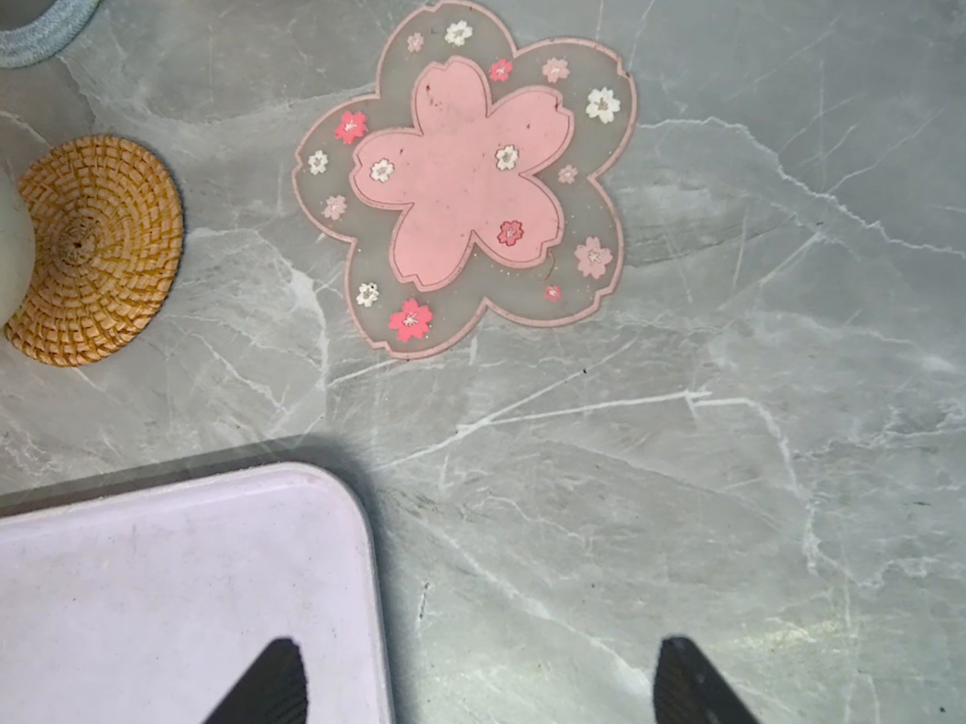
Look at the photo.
What 3D move, in the hand's own frame, puts the fingertips on the rattan coaster @ (x=99, y=191)?
a) right: 7.4 in / up: 0.3 in / forward: 9.1 in
b) left: 7.4 in / up: 0.3 in / forward: 9.1 in
b)
the pink flower coaster @ (x=447, y=171) less than 19 in from the end effector fingertips
a) No
b) Yes
b)
